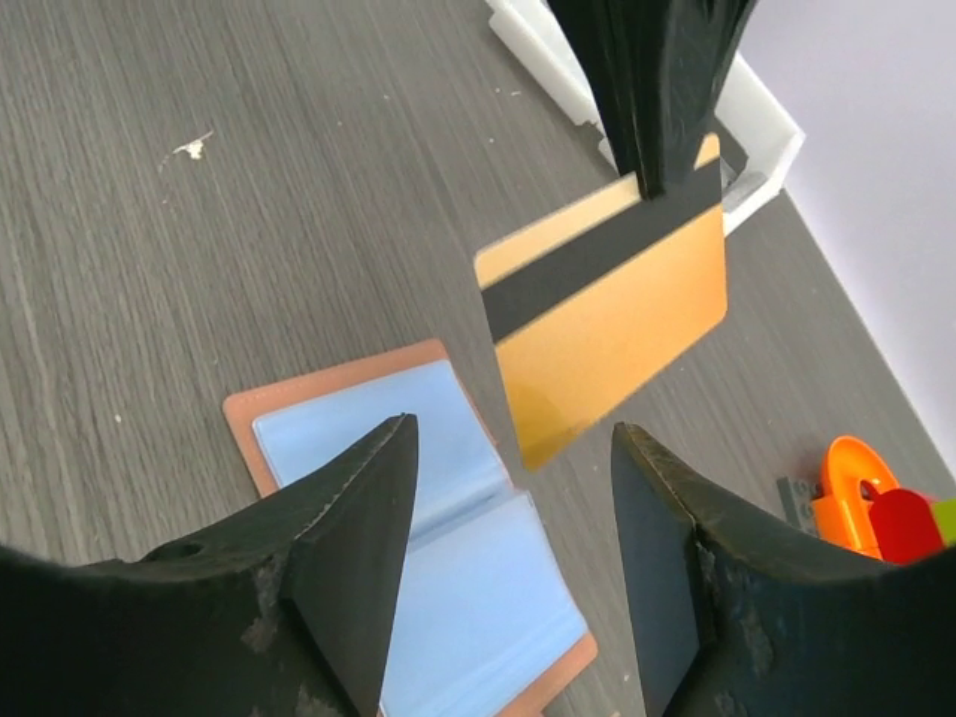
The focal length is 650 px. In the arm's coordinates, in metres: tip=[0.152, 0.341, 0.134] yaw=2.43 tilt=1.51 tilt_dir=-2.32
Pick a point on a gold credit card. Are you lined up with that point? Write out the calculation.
Gold credit card: at (607, 321)
Spot straight below the gripper: (507, 433)
Error right in the picture ≈ 0.011 m
Error up in the picture ≈ 0.021 m
Picture right, in the arm's axes = (cos(yaw), sin(yaw)) = (cos(2.43), sin(2.43)) = (-0.757, 0.653)
Picture up, in the arm's axes = (-sin(yaw), cos(yaw)) = (-0.653, -0.757)
Move = error right × picture right + error up × picture up = 0.011 × (-0.757, 0.653) + 0.021 × (-0.653, -0.757) = (-0.022, -0.009) m
New position = tip + move = (0.152, 0.341) + (-0.022, -0.009) = (0.130, 0.332) m
Distance to move = √((-0.022)² + (-0.009)²) = 0.024 m
Lined up (within 0.02 m)? 0.024 ≥ 0.02, so no
